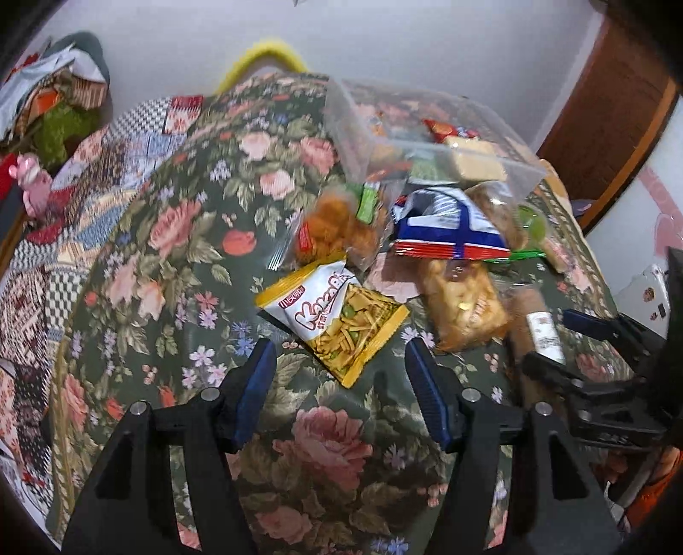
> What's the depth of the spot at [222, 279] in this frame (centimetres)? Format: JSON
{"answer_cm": 17.5}
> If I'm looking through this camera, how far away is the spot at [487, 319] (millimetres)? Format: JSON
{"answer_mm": 153}
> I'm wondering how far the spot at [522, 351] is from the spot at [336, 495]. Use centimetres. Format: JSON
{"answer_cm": 15.5}
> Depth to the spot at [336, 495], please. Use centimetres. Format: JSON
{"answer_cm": 11.5}
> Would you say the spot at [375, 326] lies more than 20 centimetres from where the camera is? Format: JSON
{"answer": false}
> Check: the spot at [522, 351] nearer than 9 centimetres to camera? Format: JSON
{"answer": false}
